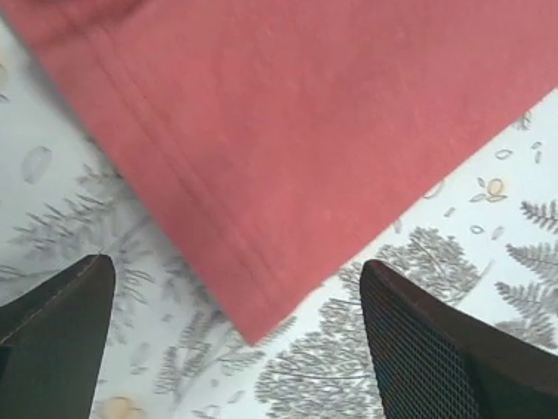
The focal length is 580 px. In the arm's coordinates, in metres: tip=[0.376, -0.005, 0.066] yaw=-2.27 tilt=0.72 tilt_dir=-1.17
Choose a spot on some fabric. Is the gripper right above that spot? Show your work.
Fabric: pixel (256, 17)
Spot straight below the gripper: (182, 223)
Gap right in the image ≈ 0.028 m
Gap up in the image ≈ 0.065 m
Image right, in the arm's axes = (cos(yaw), sin(yaw)) = (cos(-2.27), sin(-2.27)) = (-0.644, -0.765)
Image up, in the arm's axes = (-sin(yaw), cos(yaw)) = (0.765, -0.644)
Move = gap right * image right + gap up * image up = 0.028 * (-0.644, -0.765) + 0.065 * (0.765, -0.644) = (0.032, -0.063) m
New position = tip + move = (0.376, -0.005) + (0.032, -0.063) = (0.408, -0.068) m
Length of the move = sqrt(0.032^2 + (-0.063)^2) = 0.071 m
Lined up (within 0.02 m)? 0.071 >= 0.02, so no
